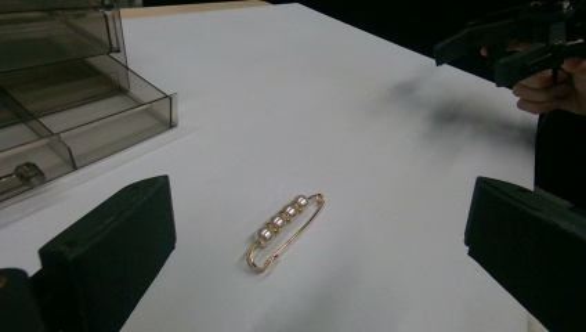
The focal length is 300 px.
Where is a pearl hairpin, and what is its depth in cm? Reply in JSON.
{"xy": [293, 209], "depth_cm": 19.9}
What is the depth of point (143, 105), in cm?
20.3
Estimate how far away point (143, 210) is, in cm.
7.3
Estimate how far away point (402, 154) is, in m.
0.29
